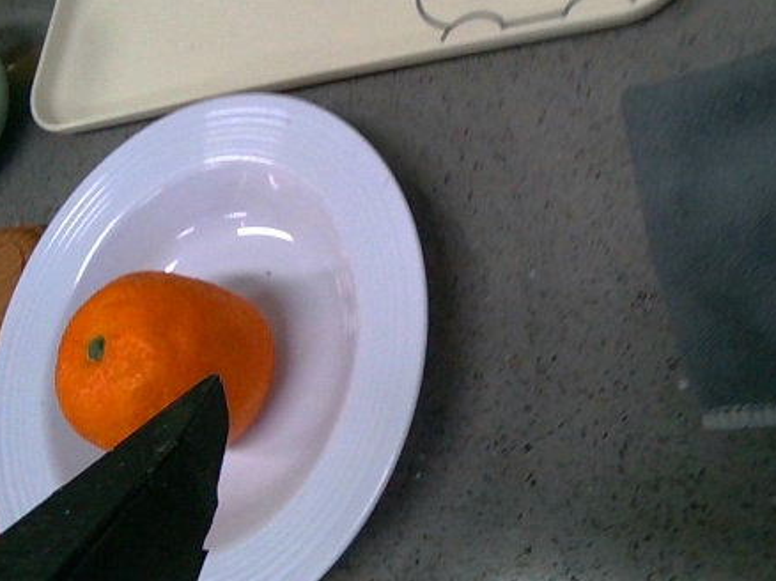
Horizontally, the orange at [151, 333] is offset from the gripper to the left.
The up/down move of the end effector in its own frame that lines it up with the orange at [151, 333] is 7.8 cm down.
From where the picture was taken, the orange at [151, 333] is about 23.7 cm away.
